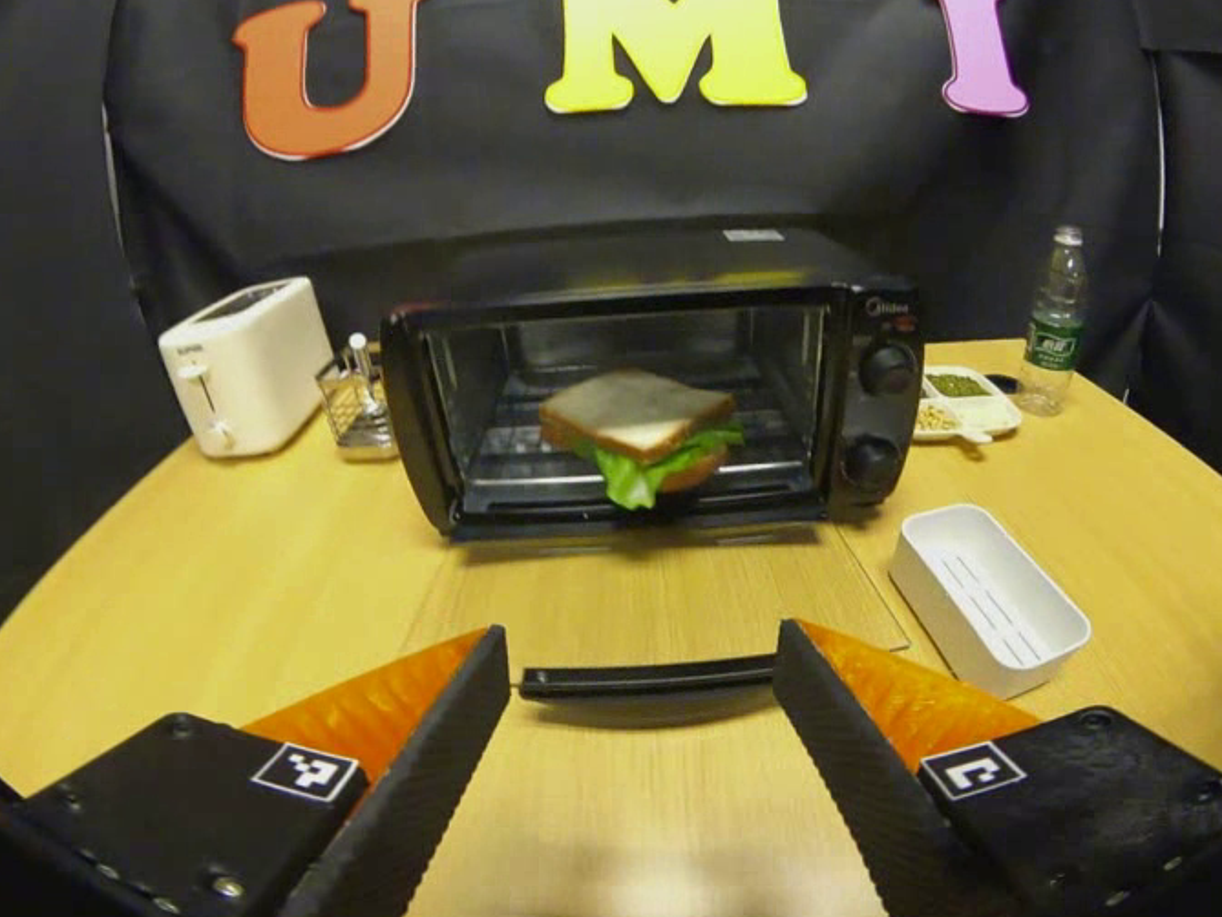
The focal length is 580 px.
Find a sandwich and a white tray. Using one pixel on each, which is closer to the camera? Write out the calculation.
Sandwich: pixel (651, 426), depth ≈ 37.5 cm
White tray: pixel (985, 413), depth ≈ 50.8 cm
Comparison: 37.5 < 50.8
Closer to the camera: sandwich
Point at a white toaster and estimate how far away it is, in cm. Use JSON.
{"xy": [245, 349], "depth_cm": 46.7}
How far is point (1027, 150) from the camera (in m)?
0.69
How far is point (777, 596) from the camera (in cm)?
34.4
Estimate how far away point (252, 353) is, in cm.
47.6
